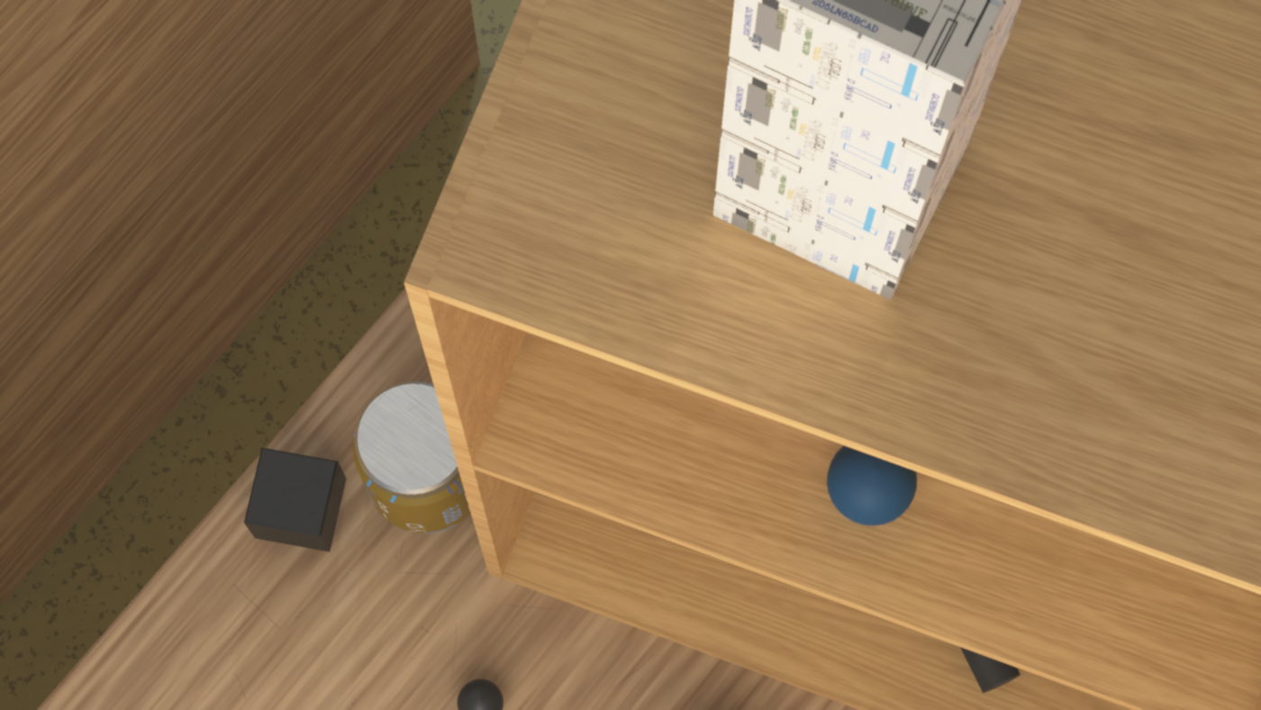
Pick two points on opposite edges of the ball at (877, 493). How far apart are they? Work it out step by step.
True size ≈ 4.1 cm
Edges: (826, 475), (909, 505)
Size in the image = √((909 − 826)² + (505 − 475)²) = 88 px
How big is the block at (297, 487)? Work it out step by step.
True size ≈ 5.4 cm
Edges: (286, 543), (304, 455)
Size in the image = √((304 − 286)² + (543 − 455)²) = 90 px
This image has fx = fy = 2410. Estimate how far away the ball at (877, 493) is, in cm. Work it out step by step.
Distance from the camera = focal length × true size / size in the image = 2410 × 4.1 / 88 = 112.3 cm
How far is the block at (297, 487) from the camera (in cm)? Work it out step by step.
Distance from the camera = focal length × true size / size in the image = 2410 × 5.4 / 90 = 144.6 cm
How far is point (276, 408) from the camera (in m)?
2.391
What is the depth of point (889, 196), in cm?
80.7
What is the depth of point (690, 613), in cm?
142.8
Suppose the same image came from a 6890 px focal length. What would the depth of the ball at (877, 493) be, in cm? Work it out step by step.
Distance from the camera = focal length × true size / size in the image = 6890 × 4.1 / 88 = 321.0 cm
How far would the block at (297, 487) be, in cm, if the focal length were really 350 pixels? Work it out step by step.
Distance from the camera = focal length × true size / size in the image = 350 × 5.4 / 90 = 21.0 cm
